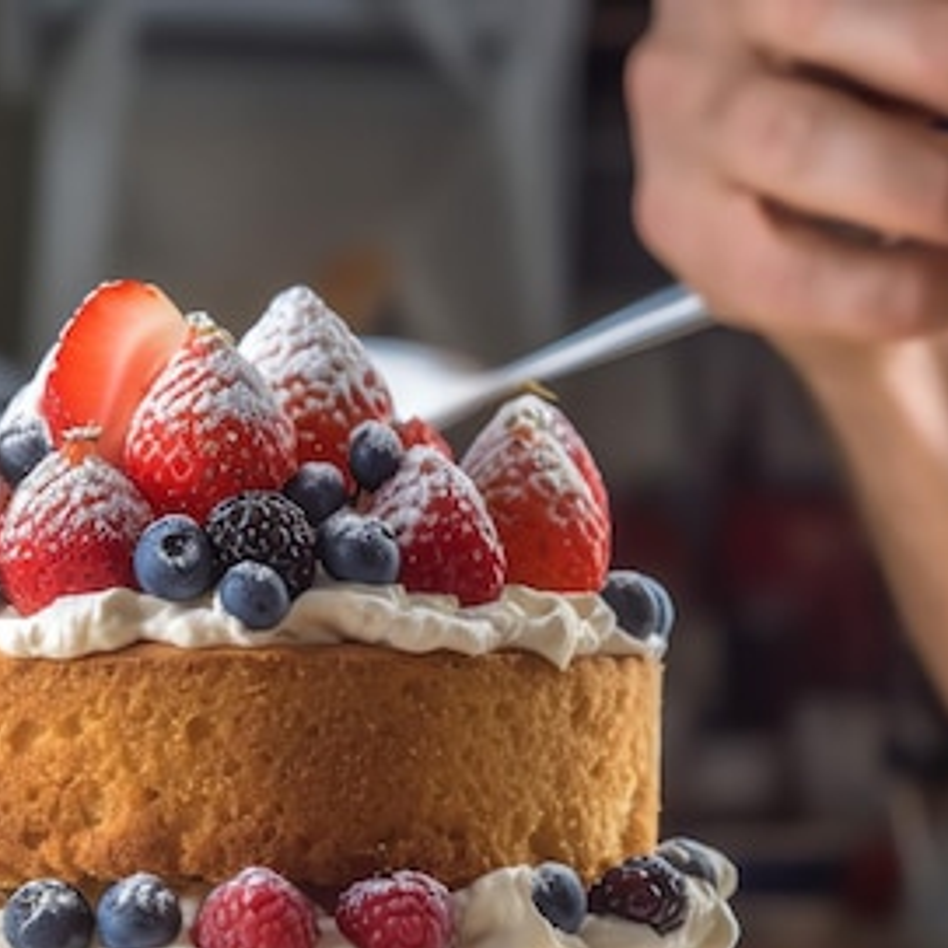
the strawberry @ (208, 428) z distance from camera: 84 cm.
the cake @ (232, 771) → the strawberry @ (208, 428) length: 6 cm.
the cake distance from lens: 84 cm.
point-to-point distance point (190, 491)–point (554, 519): 8 cm.
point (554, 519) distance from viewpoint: 87 cm.
